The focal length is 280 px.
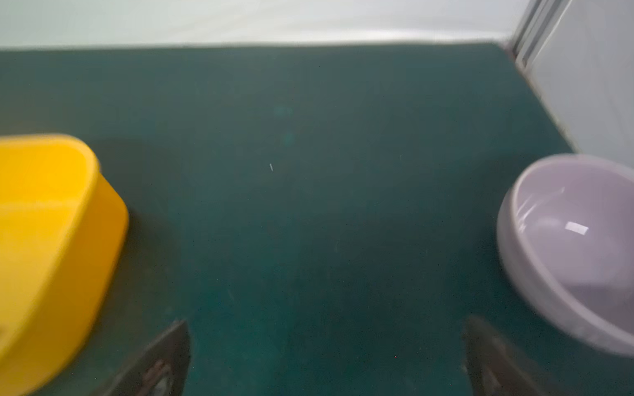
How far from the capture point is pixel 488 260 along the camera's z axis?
23.7 centimetres

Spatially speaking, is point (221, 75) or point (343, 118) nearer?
point (343, 118)

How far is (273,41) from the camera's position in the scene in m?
0.421

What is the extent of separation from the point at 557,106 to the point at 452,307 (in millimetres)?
336

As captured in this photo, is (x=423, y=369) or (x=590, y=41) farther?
(x=590, y=41)

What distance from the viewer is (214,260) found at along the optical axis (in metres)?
0.238

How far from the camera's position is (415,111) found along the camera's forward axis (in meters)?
0.335

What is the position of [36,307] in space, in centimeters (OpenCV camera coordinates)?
(-15.6, 5.7, 15.9)

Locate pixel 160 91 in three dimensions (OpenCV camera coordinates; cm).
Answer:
(-20.6, -13.2, 35.9)

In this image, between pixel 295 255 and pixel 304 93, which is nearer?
pixel 295 255

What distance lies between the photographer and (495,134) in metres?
0.314

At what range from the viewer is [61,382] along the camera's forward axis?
196 millimetres

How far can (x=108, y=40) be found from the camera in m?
0.418

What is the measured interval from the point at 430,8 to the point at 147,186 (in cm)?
42.7

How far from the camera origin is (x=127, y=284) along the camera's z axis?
0.227 metres

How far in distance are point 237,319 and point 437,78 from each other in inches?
14.14

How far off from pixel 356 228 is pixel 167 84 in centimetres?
31.2

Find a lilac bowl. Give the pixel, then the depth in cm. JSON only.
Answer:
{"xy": [603, 244], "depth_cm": 22.2}
